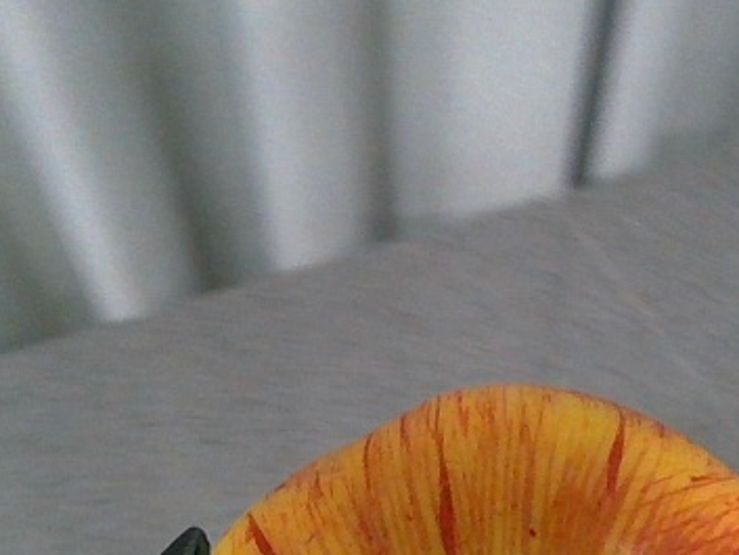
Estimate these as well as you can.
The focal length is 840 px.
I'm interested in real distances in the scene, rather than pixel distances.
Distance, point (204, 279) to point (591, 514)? 35.4 centimetres
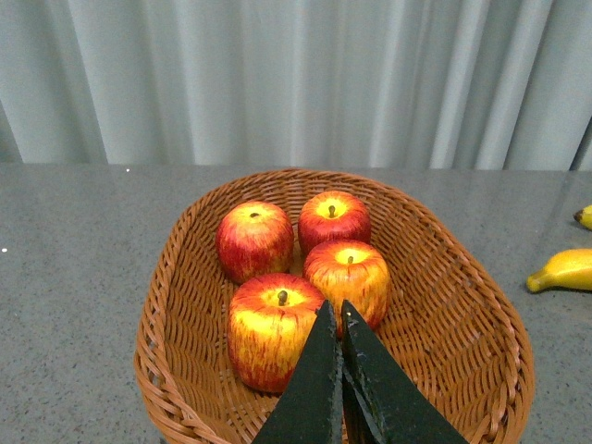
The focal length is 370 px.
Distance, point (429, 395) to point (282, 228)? 17.0 centimetres
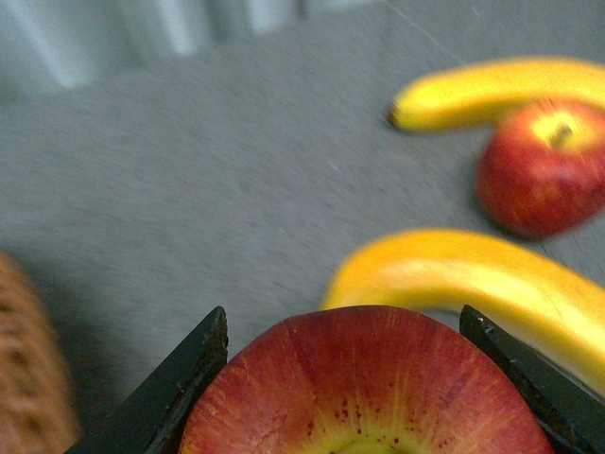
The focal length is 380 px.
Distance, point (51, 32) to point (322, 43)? 23.8 centimetres
